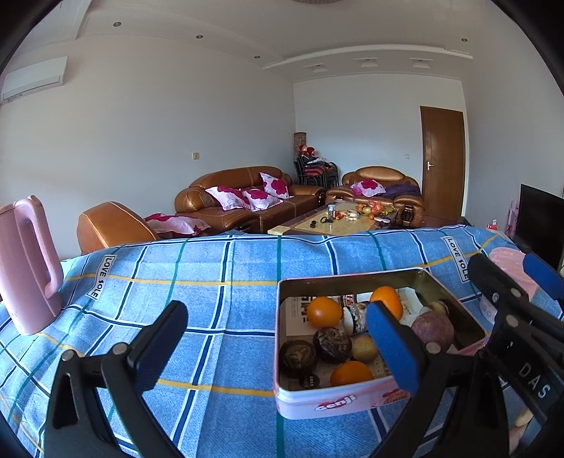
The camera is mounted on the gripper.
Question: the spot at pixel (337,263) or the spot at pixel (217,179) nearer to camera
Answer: the spot at pixel (337,263)

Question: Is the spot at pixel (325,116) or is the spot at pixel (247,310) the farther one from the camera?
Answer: the spot at pixel (325,116)

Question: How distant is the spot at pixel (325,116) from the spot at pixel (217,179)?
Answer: 274.2 cm

